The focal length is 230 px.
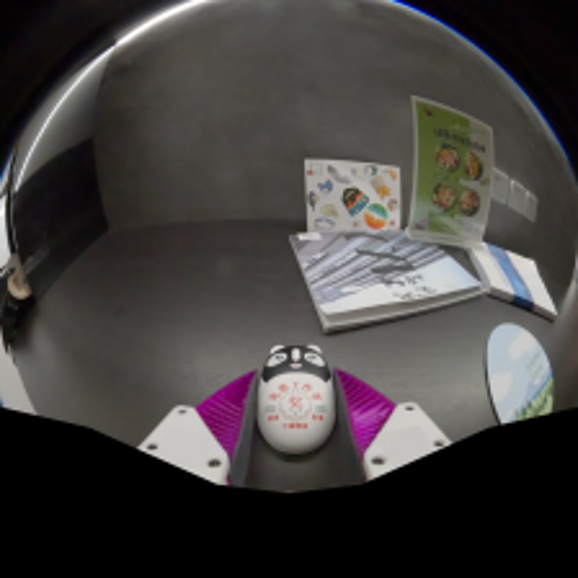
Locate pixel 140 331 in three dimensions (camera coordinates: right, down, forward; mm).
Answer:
(-197, 57, 247)

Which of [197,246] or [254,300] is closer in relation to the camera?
[254,300]

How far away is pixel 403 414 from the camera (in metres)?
0.09

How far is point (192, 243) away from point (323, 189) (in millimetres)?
295

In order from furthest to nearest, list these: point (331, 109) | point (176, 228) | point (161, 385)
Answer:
point (176, 228)
point (331, 109)
point (161, 385)

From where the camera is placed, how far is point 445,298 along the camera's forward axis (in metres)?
0.27

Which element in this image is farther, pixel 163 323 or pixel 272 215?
pixel 272 215

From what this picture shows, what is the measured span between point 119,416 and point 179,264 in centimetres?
29.3

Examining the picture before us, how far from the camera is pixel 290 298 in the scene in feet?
0.98

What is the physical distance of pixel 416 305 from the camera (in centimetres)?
25.8

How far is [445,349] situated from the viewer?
213mm

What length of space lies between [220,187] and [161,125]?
261 millimetres

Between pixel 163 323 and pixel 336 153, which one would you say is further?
pixel 336 153

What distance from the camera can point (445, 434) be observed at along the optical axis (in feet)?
0.43

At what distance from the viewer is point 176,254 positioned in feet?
1.36

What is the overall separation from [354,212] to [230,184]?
290mm

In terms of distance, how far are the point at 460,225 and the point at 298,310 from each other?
41.8 centimetres

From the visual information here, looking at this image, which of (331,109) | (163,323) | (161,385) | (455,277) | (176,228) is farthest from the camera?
(176,228)

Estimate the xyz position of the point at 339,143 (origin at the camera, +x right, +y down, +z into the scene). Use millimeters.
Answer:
(105, -305, 395)

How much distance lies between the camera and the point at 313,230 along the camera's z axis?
0.45m

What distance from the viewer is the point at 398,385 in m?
0.19

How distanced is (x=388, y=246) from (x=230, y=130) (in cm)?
41.7

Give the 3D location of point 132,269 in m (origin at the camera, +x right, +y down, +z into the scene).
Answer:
(-0.318, -0.038, 0.376)
